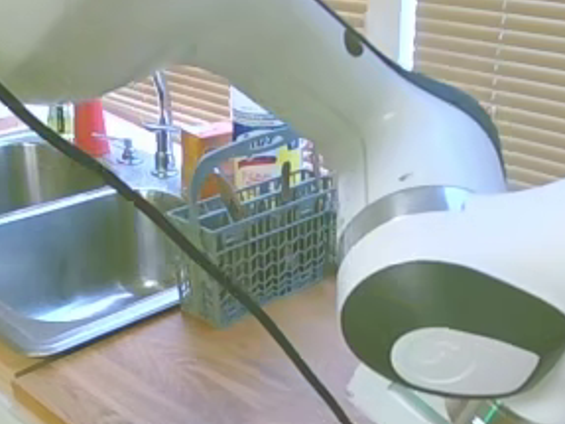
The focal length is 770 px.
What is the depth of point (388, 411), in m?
0.530
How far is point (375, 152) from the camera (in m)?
0.403
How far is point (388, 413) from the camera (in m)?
0.531
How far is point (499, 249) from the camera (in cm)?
34.4
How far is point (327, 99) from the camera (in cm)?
39.9
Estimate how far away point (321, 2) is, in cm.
37.7
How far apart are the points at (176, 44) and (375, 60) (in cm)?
13.8
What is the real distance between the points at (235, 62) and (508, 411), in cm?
23.2
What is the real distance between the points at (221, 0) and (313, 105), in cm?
10.1
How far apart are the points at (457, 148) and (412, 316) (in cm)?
10.4
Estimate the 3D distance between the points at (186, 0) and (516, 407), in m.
0.265
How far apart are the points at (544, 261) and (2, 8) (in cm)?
23.6
